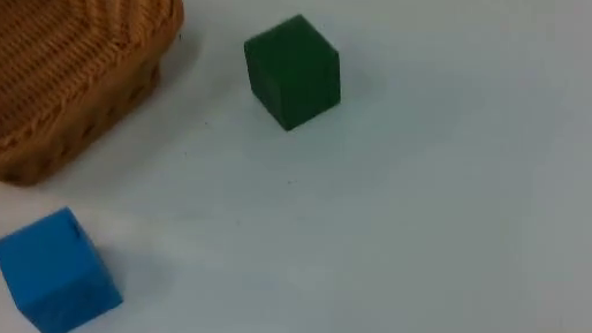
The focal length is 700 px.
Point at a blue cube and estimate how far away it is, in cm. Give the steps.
Location: (55, 273)
Edges: (31, 225), (80, 324)
Span in the image = √((80 - 31)² + (324 - 225)²) = 110 px
Actual span ≈ 6.6 cm
Distance = focal length · actual span / span in the image = 700 · 6.6 / 110 = 42.0 cm
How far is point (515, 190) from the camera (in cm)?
47.6
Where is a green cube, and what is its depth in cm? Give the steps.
Location: (293, 69)
Edges: (272, 28), (317, 115)
Span in the image = √((317 - 272)² + (115 - 28)²) = 98 px
Actual span ≈ 6.8 cm
Distance = focal length · actual span / span in the image = 700 · 6.8 / 98 = 48.6 cm
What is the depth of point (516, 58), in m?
0.54
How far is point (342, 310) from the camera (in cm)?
43.5
